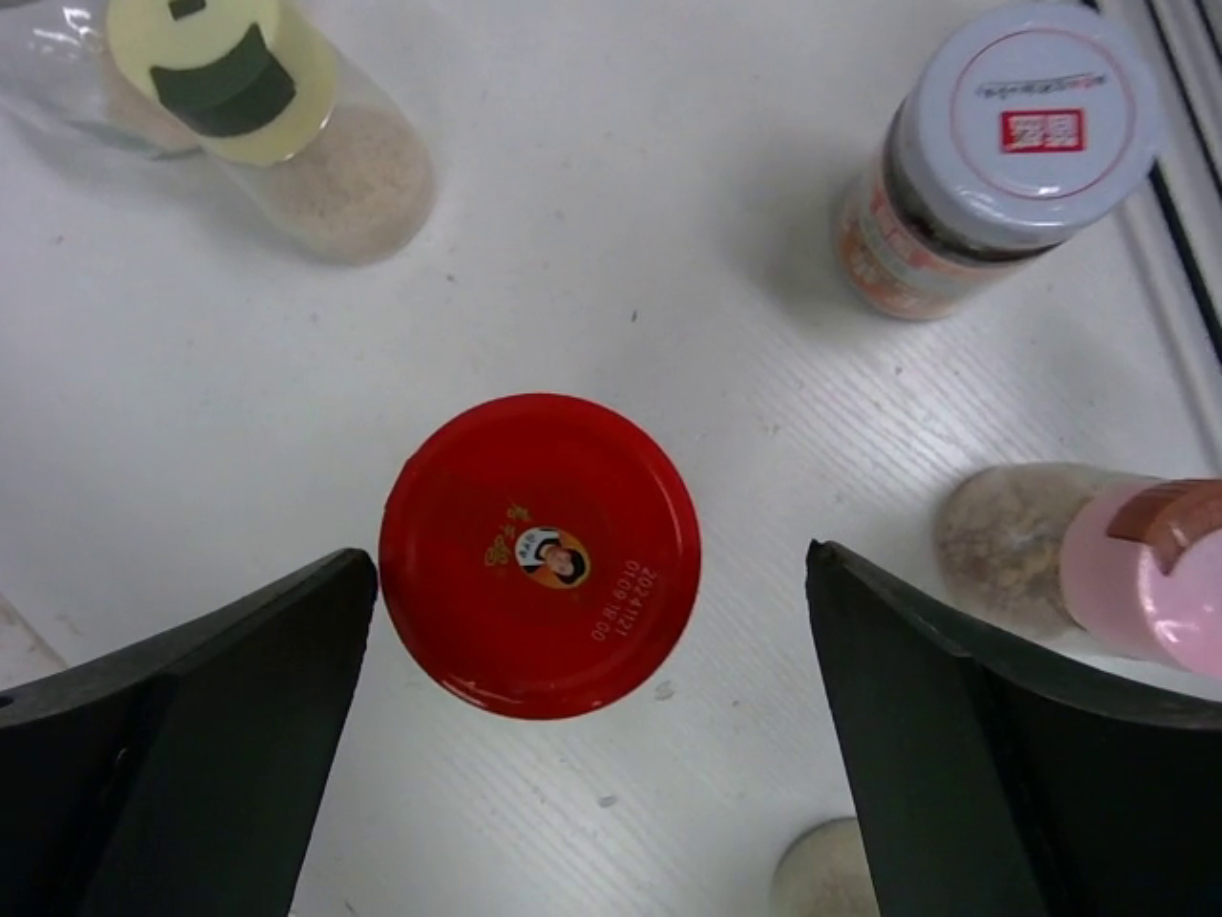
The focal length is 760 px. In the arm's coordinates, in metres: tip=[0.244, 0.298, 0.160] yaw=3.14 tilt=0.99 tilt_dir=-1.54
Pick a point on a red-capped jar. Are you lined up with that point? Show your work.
Red-capped jar: at (541, 554)
Going straight down, the gripper lands at: (588, 561)
Offset right in the image ~ -0.009 m
Offset up in the image ~ 0.001 m
Image right, in the arm's axes = (cos(yaw), sin(yaw)) = (cos(3.14), sin(3.14)) = (-1.000, 0.002)
Image up, in the arm's axes = (-sin(yaw), cos(yaw)) = (-0.002, -1.000)
Move = offset right * image right + offset up * image up = -0.009 * (-1.000, 0.002) + 0.001 * (-0.002, -1.000) = (0.009, -0.001) m
New position = tip + move = (0.244, 0.298) + (0.009, -0.001) = (0.253, 0.297) m
Distance to move = sqrt(0.009**2 + (-0.001)**2) = 0.009 m
Lined up (within 0.02 m)? 0.009 < 0.02, so yes
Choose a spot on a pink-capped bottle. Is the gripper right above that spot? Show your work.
Pink-capped bottle: at (1146, 574)
Going straight down, the gripper lands at: (588, 561)
Offset right in the image ~ 0.127 m
Offset up in the image ~ -0.006 m
Image right, in the arm's axes = (cos(yaw), sin(yaw)) = (cos(3.14), sin(3.14)) = (-1.000, 0.002)
Image up, in the arm's axes = (-sin(yaw), cos(yaw)) = (-0.002, -1.000)
Move = offset right * image right + offset up * image up = 0.127 * (-1.000, 0.002) + (-0.006) * (-0.002, -1.000) = (-0.127, 0.006) m
New position = tip + move = (0.244, 0.298) + (-0.127, 0.006) = (0.117, 0.304) m
Distance to move = sqrt((-0.127)**2 + 0.006**2) = 0.127 m
Lined up (within 0.02 m)? 0.127 >= 0.02, so no
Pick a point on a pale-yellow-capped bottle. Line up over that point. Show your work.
Pale-yellow-capped bottle: at (249, 96)
Going straight down, the gripper lands at: (588, 561)
Offset right in the image ~ -0.090 m
Offset up in the image ~ 0.121 m
Image right, in the arm's axes = (cos(yaw), sin(yaw)) = (cos(3.14), sin(3.14)) = (-1.000, 0.002)
Image up, in the arm's axes = (-sin(yaw), cos(yaw)) = (-0.002, -1.000)
Move = offset right * image right + offset up * image up = -0.090 * (-1.000, 0.002) + 0.121 * (-0.002, -1.000) = (0.090, -0.121) m
New position = tip + move = (0.244, 0.298) + (0.090, -0.121) = (0.334, 0.177) m
Distance to move = sqrt(0.090**2 + (-0.121)**2) = 0.151 m
Lined up already (within 0.02 m)? 0.151 >= 0.02, so no
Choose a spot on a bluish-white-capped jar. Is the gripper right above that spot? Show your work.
Bluish-white-capped jar: at (1012, 132)
Going straight down, the gripper lands at: (588, 561)
Offset right in the image ~ 0.108 m
Offset up in the image ~ 0.107 m
Image right, in the arm's axes = (cos(yaw), sin(yaw)) = (cos(3.14), sin(3.14)) = (-1.000, 0.002)
Image up, in the arm's axes = (-sin(yaw), cos(yaw)) = (-0.002, -1.000)
Move = offset right * image right + offset up * image up = 0.108 * (-1.000, 0.002) + 0.107 * (-0.002, -1.000) = (-0.108, -0.107) m
New position = tip + move = (0.244, 0.298) + (-0.108, -0.107) = (0.136, 0.191) m
Distance to move = sqrt((-0.108)**2 + (-0.107)**2) = 0.152 m
Lined up (within 0.02 m)? 0.152 >= 0.02, so no
